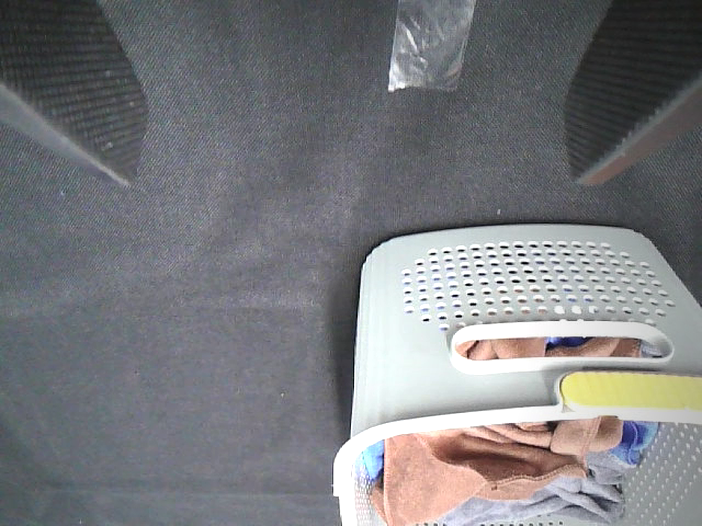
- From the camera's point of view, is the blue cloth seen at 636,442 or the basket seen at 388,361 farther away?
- the blue cloth
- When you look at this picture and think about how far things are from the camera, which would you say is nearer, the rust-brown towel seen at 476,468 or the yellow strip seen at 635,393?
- the yellow strip
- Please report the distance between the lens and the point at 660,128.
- approx. 9.0 centimetres
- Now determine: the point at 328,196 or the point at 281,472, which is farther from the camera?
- the point at 281,472
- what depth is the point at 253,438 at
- approx. 62.1 centimetres
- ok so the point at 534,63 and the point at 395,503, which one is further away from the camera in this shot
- the point at 395,503
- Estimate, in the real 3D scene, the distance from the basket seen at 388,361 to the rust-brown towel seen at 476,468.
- approx. 17.1 centimetres
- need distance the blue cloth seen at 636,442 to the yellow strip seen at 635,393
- approx. 24.5 centimetres
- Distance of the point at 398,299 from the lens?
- approx. 36.5 centimetres
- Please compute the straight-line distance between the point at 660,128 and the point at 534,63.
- approx. 28.5 centimetres
